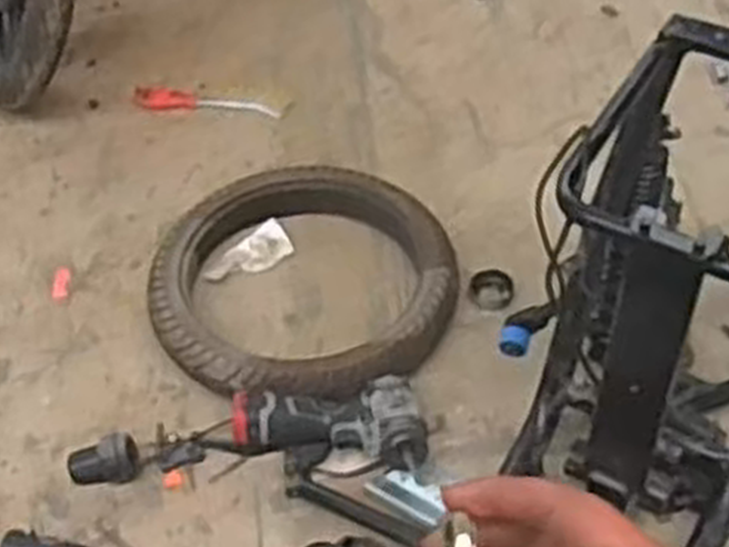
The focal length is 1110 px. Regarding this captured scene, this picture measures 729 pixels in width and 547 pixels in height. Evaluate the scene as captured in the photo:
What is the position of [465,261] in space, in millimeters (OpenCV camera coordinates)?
(124, -15, 1374)

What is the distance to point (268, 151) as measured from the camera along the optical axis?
155.5 centimetres

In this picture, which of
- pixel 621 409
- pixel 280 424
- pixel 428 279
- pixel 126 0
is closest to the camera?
pixel 621 409

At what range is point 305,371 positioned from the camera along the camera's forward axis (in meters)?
1.23

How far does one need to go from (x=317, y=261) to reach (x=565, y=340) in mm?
391

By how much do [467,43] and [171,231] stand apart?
0.59 metres

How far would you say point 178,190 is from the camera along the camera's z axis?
1.51 meters

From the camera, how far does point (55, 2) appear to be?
1.44 m

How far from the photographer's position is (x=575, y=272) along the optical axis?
1.13 meters

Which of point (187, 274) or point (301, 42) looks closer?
point (187, 274)

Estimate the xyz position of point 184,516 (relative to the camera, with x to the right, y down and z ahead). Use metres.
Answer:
(-0.191, 0.258, 1.173)

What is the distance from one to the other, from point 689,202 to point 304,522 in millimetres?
689

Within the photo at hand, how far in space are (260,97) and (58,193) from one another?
0.33 metres

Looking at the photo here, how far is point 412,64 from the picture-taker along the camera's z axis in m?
1.68

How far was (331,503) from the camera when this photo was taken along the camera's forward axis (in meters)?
1.17

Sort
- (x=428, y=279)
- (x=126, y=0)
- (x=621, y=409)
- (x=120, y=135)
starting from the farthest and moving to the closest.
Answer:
(x=126, y=0)
(x=120, y=135)
(x=428, y=279)
(x=621, y=409)

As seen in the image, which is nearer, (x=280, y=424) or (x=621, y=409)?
(x=621, y=409)

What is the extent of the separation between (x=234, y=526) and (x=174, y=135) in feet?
2.13

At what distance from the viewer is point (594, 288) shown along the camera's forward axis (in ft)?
3.69

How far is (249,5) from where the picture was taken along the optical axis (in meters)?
1.80

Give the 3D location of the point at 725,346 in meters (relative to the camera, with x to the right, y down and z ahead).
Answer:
(0.407, 0.082, 1.279)

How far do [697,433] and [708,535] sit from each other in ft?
0.36

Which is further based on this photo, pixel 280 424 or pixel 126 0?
pixel 126 0
